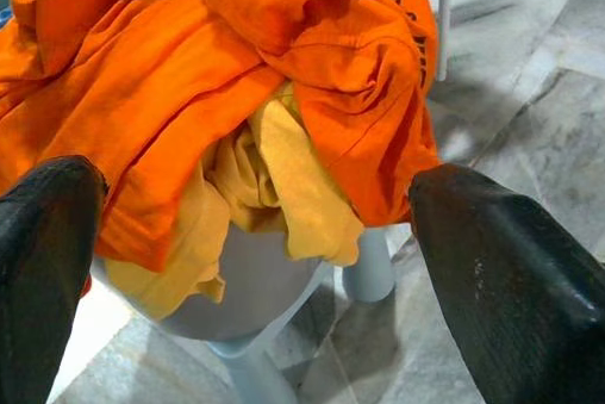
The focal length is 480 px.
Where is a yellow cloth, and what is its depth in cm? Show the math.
Position in the image: (263, 180)
Endpoints: (112, 280), (325, 170)
Apparent span = √((325 − 112)² + (280 − 170)²) = 240 px
Physical span ≈ 12.4 cm
Depth = focal length × physical span ÷ apparent span = 480 × 12.4 ÷ 240 = 24.8 cm
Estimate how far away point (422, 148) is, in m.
0.25
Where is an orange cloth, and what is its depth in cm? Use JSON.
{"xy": [155, 29], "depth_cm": 27.4}
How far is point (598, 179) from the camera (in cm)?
87.4
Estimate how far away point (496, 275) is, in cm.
7.0
